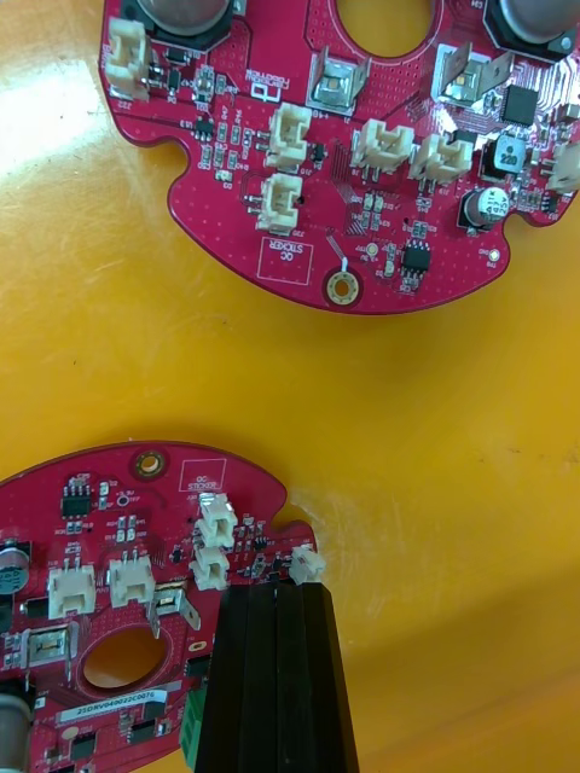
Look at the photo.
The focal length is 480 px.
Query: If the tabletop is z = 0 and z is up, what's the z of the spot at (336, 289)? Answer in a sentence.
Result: Measured up from the tabletop, the spot at (336, 289) is at 15 millimeters.
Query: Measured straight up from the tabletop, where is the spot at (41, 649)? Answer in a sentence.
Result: Relative to the tabletop, the height of the spot at (41, 649) is 19 millimeters.
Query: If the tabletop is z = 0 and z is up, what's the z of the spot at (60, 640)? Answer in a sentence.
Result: Measured up from the tabletop, the spot at (60, 640) is at 18 millimeters.
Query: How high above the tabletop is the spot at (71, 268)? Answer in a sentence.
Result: Relative to the tabletop, the height of the spot at (71, 268) is 0 millimeters.
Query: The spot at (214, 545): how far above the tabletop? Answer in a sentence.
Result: Measured up from the tabletop, the spot at (214, 545) is at 17 millimeters.
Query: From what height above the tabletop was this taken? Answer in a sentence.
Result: The camera is 101 millimeters above the tabletop.
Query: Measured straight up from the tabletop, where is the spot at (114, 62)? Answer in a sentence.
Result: Relative to the tabletop, the height of the spot at (114, 62) is 17 millimeters.
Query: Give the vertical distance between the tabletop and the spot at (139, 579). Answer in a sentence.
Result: Relative to the tabletop, the height of the spot at (139, 579) is 18 millimeters.
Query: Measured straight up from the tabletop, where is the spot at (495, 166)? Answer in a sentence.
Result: Measured up from the tabletop, the spot at (495, 166) is at 16 millimeters.
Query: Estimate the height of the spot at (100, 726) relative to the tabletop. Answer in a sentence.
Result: Measured up from the tabletop, the spot at (100, 726) is at 15 millimeters.
